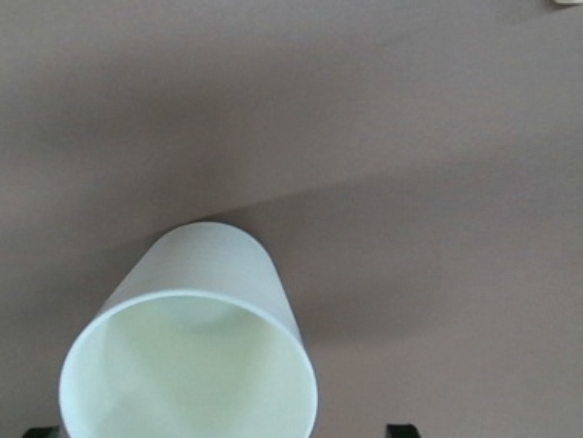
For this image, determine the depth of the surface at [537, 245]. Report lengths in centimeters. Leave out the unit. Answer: 25
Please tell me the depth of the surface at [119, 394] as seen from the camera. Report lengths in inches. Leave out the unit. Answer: 8
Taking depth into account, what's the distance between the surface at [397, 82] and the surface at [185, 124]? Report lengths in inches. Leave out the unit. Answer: 3
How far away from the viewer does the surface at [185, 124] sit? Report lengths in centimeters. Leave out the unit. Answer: 23
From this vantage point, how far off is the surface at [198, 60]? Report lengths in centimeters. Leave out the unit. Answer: 22
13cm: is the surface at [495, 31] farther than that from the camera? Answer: yes
